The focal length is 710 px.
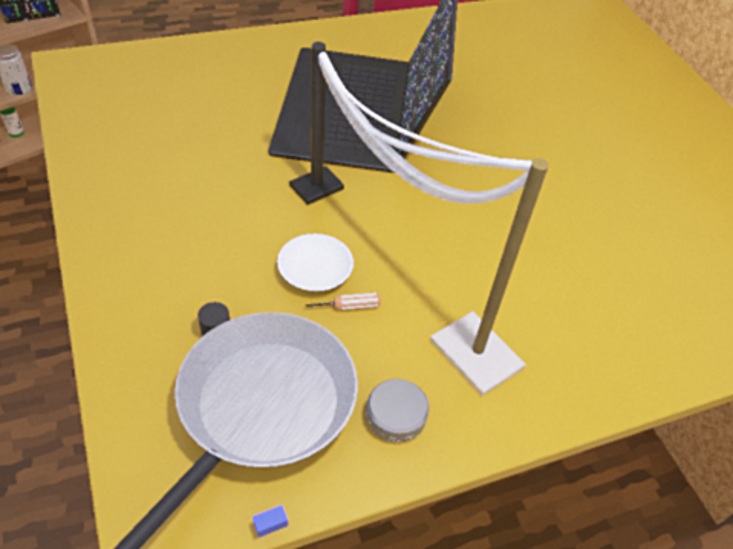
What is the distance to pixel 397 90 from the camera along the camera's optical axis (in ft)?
4.765

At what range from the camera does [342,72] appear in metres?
1.478

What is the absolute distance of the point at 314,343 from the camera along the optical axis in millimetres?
1024

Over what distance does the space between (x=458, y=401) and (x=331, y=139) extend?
58.0 cm

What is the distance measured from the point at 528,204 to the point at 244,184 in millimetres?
610

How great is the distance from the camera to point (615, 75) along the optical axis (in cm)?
157.0

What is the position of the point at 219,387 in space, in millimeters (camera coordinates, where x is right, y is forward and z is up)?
(-204, 986, -157)

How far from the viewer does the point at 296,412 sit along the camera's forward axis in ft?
3.178

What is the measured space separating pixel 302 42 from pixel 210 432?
0.947m

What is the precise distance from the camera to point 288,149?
1312mm

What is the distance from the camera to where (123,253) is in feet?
3.738

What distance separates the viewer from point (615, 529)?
71.45 inches

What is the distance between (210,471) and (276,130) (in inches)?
27.38

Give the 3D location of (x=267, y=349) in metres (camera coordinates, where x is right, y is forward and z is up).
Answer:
(-0.145, 1.033, -0.109)

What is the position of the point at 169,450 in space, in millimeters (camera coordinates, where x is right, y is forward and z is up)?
(-257, 925, -230)

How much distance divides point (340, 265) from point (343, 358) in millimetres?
201

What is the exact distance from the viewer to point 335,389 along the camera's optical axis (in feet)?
3.265

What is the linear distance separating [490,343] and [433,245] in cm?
22.1
